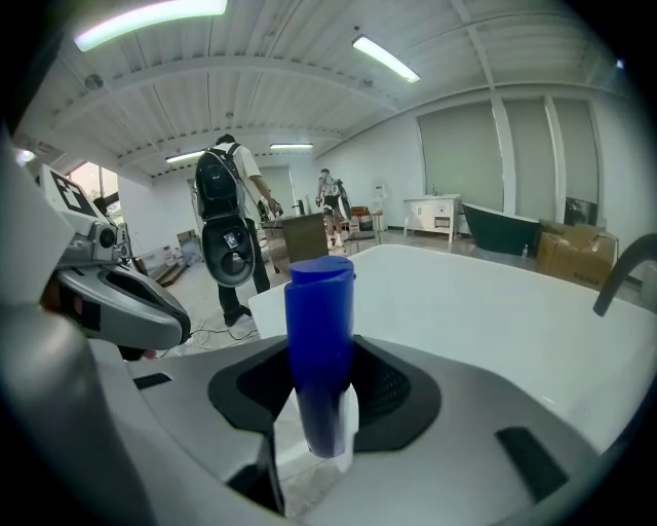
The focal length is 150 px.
- nearer of the bottle seen at [320, 338] and point [400, 153]: the bottle seen at [320, 338]
- more distant of point [373, 232] / point [283, 167]: point [283, 167]
- estimated depth of point [260, 133]: 9.2 feet
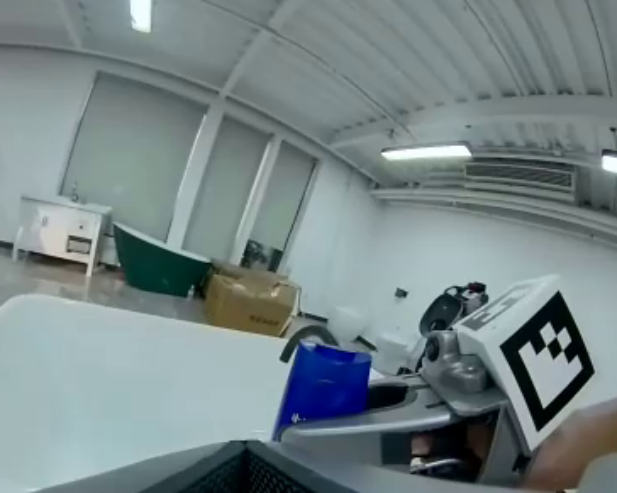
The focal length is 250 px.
- nearer of the bottle seen at [321, 385] and point [248, 224]: the bottle seen at [321, 385]
- more distant of point [148, 341] / point [99, 260]: point [99, 260]
- estimated depth of point [256, 180]: 12.8 feet
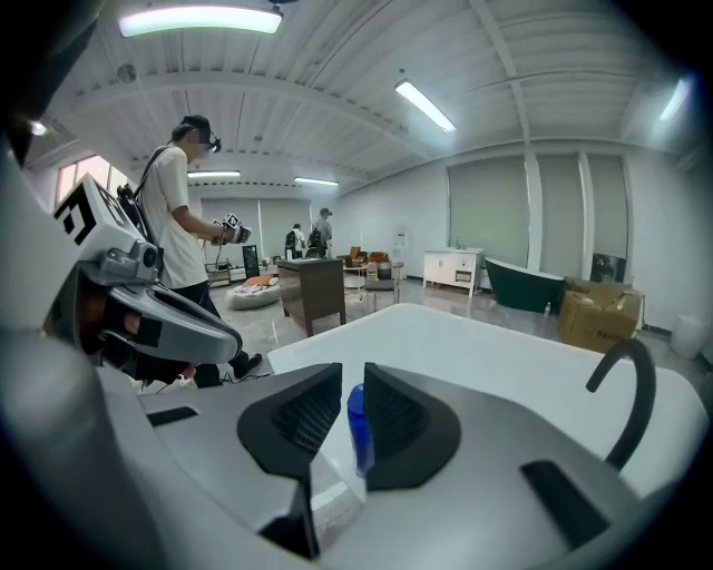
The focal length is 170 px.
- nearer of point [302, 150] and point [495, 305]: point [495, 305]
- more distant of point [383, 189] / point [442, 226]: point [383, 189]
- estimated depth of point [222, 272]: 13.7 feet
